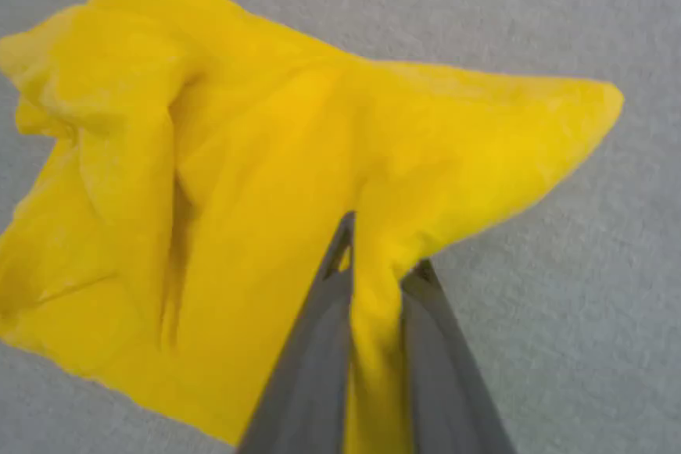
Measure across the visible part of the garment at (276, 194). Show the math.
Physical size: about 15.8 cm
Endpoints: (213, 435), (318, 40)
Apparent size = sqrt((318 - 213)^2 + (435 - 40)^2) = 409 px
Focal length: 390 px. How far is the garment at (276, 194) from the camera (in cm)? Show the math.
Depth = focal length * physical size / apparent size = 390 * 15.8 / 409 = 15.1 cm
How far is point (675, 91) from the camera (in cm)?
14.2
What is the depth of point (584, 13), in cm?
15.6
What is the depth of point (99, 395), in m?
0.152
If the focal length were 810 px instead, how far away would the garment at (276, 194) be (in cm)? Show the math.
Depth = focal length * physical size / apparent size = 810 * 15.8 / 409 = 31.3 cm
